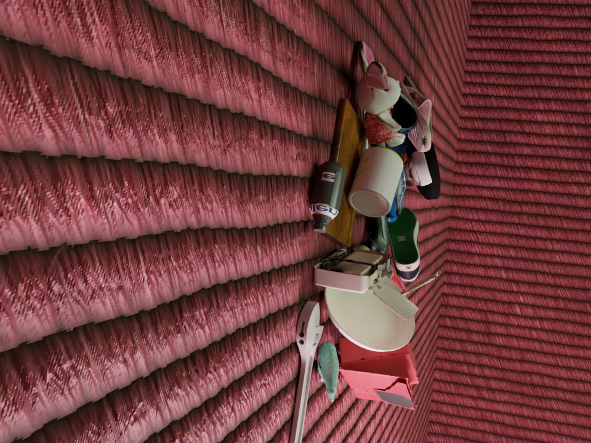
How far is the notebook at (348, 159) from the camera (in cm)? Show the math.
Edge pixels: (353, 105), (335, 242)
Real span parallel to the image plane: about 25.0 cm
Span in the image = sqrt((353 - 335)^2 + (242 - 105)^2) = 138 px
Focal length: about 560 px
Depth = focal length * real span / span in the image = 560 * 25.0 / 138 = 101.4 cm
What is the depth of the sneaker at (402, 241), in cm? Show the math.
Edge pixels: (404, 208), (407, 282)
Real span parallel to the image plane: about 18.8 cm
Span in the image = sqrt((407 - 404)^2 + (282 - 208)^2) = 74 px
Depth = focal length * real span / span in the image = 560 * 18.8 / 74 = 142.3 cm
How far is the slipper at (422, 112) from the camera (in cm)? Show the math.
Edge pixels: (415, 87), (424, 152)
Real span parallel to the image plane: about 15.2 cm
Span in the image = sqrt((424 - 415)^2 + (152 - 87)^2) = 66 px
Depth = focal length * real span / span in the image = 560 * 15.2 / 66 = 129.0 cm
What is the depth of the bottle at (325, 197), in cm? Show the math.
Edge pixels: (334, 161), (318, 232)
Real span parallel to the image plane: about 11.2 cm
Span in the image = sqrt((334 - 318)^2 + (232 - 161)^2) = 73 px
Depth = focal length * real span / span in the image = 560 * 11.2 / 73 = 85.9 cm
